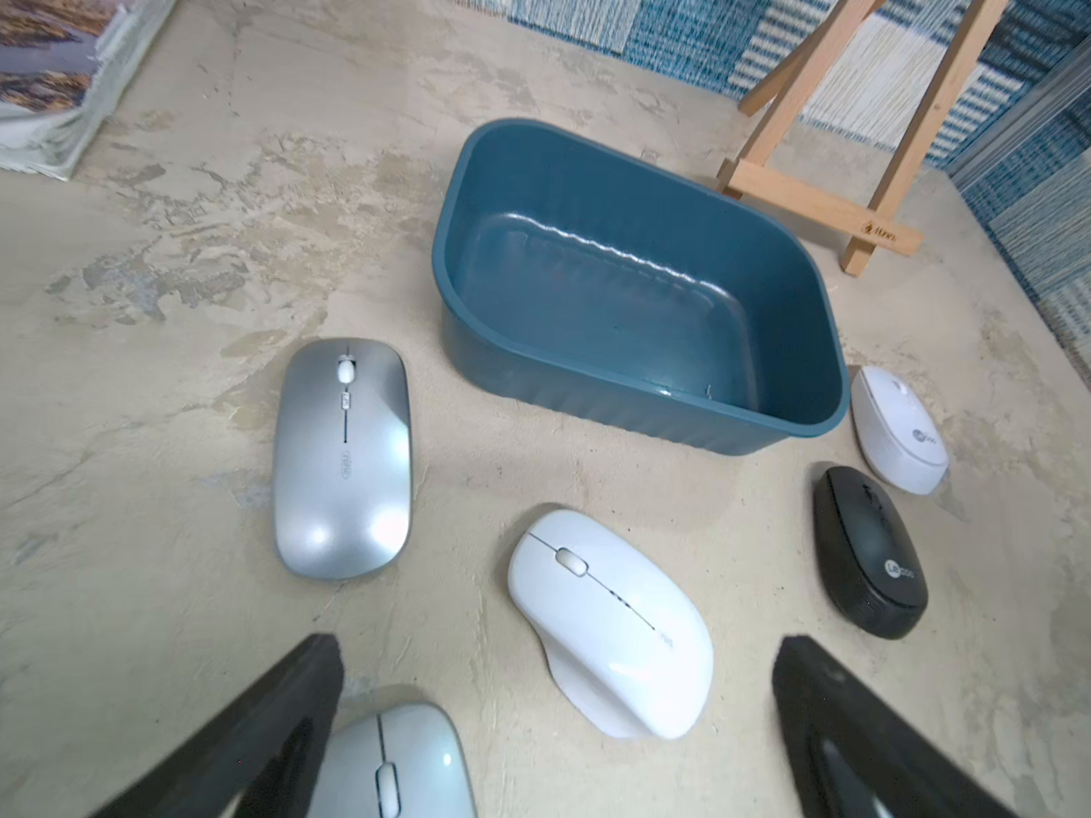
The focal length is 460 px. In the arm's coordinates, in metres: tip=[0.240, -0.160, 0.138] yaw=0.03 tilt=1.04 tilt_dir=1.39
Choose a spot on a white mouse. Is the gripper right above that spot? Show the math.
White mouse: at (618, 626)
Spot straight below the gripper: (468, 672)
Error right in the picture ≈ 0.058 m
Error up in the picture ≈ 0.015 m
Picture right, in the arm's axes = (cos(yaw), sin(yaw)) = (cos(0.03), sin(0.03)) = (1.000, 0.030)
Picture up, in the arm's axes = (-sin(yaw), cos(yaw)) = (-0.030, 1.000)
Move = error right * picture right + error up * picture up = 0.058 * (1.000, 0.030) + 0.015 * (-0.030, 1.000) = (0.058, 0.017) m
Goal = tip + move = (0.240, -0.160) + (0.058, 0.017) = (0.298, -0.143) m
Distance to move = sqrt(0.058^2 + 0.017^2) = 0.060 m
Lined up (within 0.02 m)? 0.060 >= 0.02, so no
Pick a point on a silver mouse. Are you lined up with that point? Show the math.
Silver mouse: at (341, 461)
Spot straight below the gripper: (468, 672)
Error right in the picture ≈ -0.063 m
Error up in the picture ≈ 0.071 m
Picture right, in the arm's axes = (cos(yaw), sin(yaw)) = (cos(0.03), sin(0.03)) = (1.000, 0.030)
Picture up, in the arm's axes = (-sin(yaw), cos(yaw)) = (-0.030, 1.000)
Move = error right * picture right + error up * picture up = -0.063 * (1.000, 0.030) + 0.071 * (-0.030, 1.000) = (-0.065, 0.069) m
Goal = tip + move = (0.240, -0.160) + (-0.065, 0.069) = (0.175, -0.091) m
Distance to move = sqrt((-0.065)^2 + 0.069^2) = 0.095 m
Lined up (within 0.02 m)? 0.095 >= 0.02, so no
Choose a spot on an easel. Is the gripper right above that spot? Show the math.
Easel: at (791, 83)
Spot straight below the gripper: (468, 672)
Error right in the picture ≈ 0.189 m
Error up in the picture ≈ 0.357 m
Picture right, in the arm's axes = (cos(yaw), sin(yaw)) = (cos(0.03), sin(0.03)) = (1.000, 0.030)
Picture up, in the arm's axes = (-sin(yaw), cos(yaw)) = (-0.030, 1.000)
Move = error right * picture right + error up * picture up = 0.189 * (1.000, 0.030) + 0.357 * (-0.030, 1.000) = (0.178, 0.363) m
Goal = tip + move = (0.240, -0.160) + (0.178, 0.363) = (0.418, 0.203) m
Distance to move = sqrt(0.178^2 + 0.363^2) = 0.404 m
Lined up (within 0.02 m)? 0.404 >= 0.02, so no
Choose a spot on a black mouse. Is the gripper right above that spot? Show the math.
Black mouse: at (873, 581)
Spot straight below the gripper: (468, 672)
Error right in the picture ≈ 0.219 m
Error up in the picture ≈ 0.041 m
Picture right, in the arm's axes = (cos(yaw), sin(yaw)) = (cos(0.03), sin(0.03)) = (1.000, 0.030)
Picture up, in the arm's axes = (-sin(yaw), cos(yaw)) = (-0.030, 1.000)
Move = error right * picture right + error up * picture up = 0.219 * (1.000, 0.030) + 0.041 * (-0.030, 1.000) = (0.218, 0.048) m
Goal = tip + move = (0.240, -0.160) + (0.218, 0.048) = (0.458, -0.112) m
Distance to move = sqrt(0.218^2 + 0.048^2) = 0.223 m
Lined up (within 0.02 m)? 0.223 >= 0.02, so no
